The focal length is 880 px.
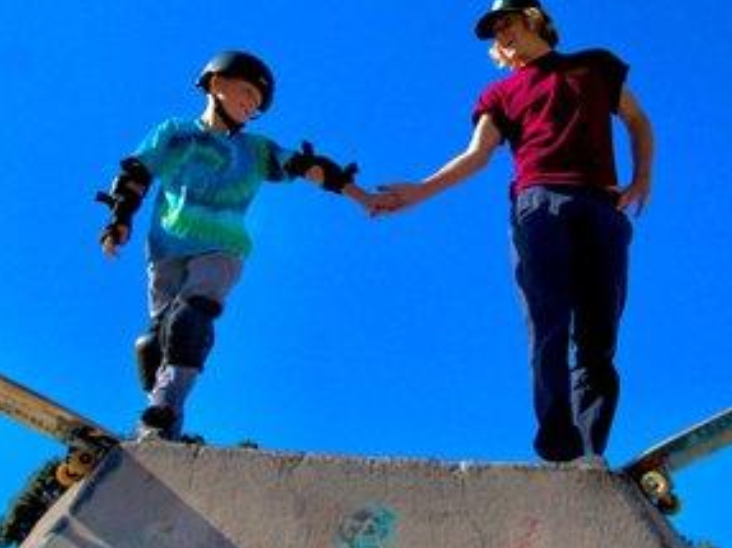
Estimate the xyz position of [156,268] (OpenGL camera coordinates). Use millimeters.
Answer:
(-821, 18, -3505)

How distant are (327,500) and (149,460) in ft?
1.53

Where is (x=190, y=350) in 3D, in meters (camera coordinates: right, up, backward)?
(-0.61, -0.27, -3.09)

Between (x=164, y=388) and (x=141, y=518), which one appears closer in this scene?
(x=141, y=518)

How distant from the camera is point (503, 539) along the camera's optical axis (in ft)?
6.72

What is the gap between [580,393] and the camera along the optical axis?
2.90 meters

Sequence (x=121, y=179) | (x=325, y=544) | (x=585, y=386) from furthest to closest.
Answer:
(x=121, y=179), (x=585, y=386), (x=325, y=544)

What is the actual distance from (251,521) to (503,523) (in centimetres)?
60

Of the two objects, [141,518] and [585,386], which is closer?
[141,518]

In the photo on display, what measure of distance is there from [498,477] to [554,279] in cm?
100

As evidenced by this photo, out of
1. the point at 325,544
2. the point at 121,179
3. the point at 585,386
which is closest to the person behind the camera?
the point at 325,544

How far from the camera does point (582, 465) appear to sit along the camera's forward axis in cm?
220

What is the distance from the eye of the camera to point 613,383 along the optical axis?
2.89 meters

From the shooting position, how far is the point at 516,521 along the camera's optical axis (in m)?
2.08

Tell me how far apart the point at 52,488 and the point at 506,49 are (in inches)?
1067

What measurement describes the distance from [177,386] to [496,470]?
127cm

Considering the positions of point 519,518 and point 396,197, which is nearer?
point 519,518

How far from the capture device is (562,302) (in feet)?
9.77

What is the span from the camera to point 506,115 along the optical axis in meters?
3.62

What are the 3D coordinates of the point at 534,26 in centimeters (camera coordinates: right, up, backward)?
(73, 106, -382)

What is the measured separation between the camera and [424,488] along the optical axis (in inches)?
85.3

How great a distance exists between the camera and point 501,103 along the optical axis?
3.65 metres

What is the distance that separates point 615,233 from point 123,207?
6.13 feet
